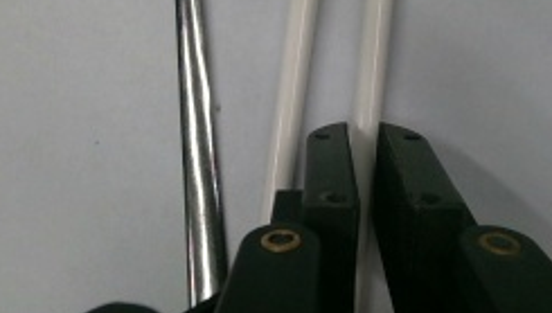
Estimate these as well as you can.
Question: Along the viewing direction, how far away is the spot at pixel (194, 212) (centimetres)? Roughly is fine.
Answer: Around 11cm

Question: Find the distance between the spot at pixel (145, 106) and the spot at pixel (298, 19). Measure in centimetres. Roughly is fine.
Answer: Around 4cm

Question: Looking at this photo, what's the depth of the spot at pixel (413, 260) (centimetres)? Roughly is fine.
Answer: Around 7cm

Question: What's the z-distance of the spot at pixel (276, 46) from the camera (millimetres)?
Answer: Around 114mm

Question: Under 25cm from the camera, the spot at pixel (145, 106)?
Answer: Yes

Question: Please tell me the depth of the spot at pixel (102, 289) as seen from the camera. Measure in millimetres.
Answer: Around 115mm

